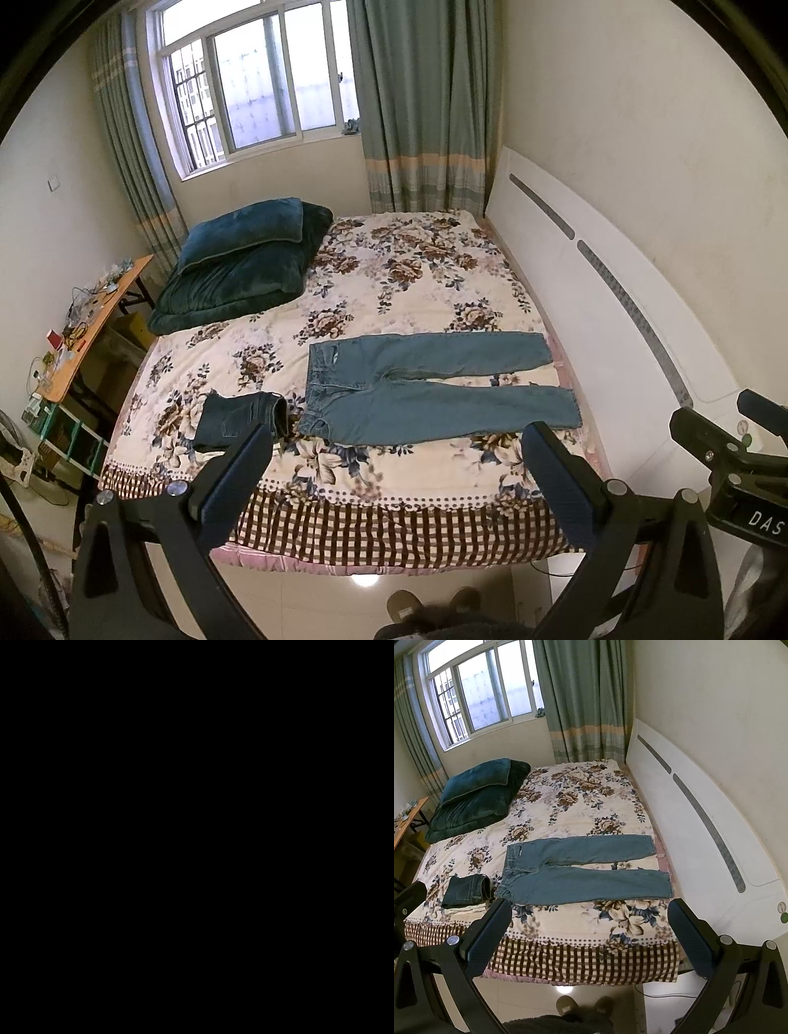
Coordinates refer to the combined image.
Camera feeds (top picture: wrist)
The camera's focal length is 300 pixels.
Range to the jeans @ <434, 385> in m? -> Roughly 0.912 metres
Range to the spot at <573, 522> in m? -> Roughly 0.071 metres
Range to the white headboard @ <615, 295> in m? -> Roughly 0.724 metres
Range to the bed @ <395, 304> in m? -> Roughly 1.181 metres
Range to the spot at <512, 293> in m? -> Roughly 1.186 metres
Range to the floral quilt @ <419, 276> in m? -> Roughly 1.276 metres
